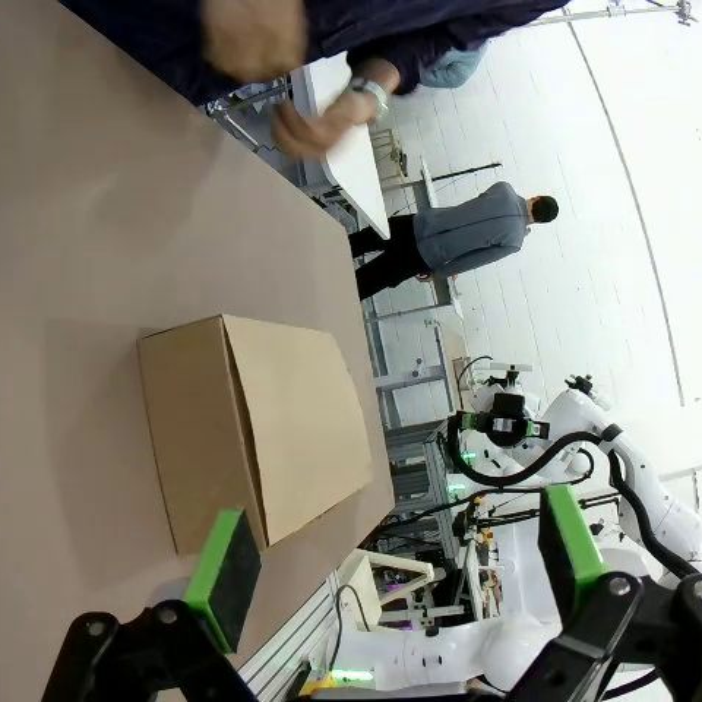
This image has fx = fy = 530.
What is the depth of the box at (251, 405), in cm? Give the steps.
Actual size ≈ 17.5 cm
Endpoints: (233, 318), (280, 538)
Size in the image = √((280 - 233)² + (538 - 318)²) = 225 px
Distance from the camera = focal length × actual size / size in the image = 530 × 17.5 / 225 = 41.2 cm
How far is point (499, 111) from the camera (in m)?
4.17
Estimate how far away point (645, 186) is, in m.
3.89
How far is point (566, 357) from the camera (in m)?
4.01
